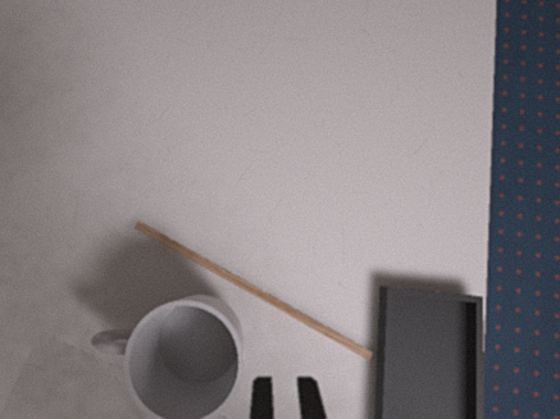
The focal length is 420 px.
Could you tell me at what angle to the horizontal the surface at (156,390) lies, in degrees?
89 degrees.
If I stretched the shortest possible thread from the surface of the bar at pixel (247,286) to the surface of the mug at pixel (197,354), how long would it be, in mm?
20 millimeters.
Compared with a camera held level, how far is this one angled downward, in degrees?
82 degrees.
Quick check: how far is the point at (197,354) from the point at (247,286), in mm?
81 millimeters.
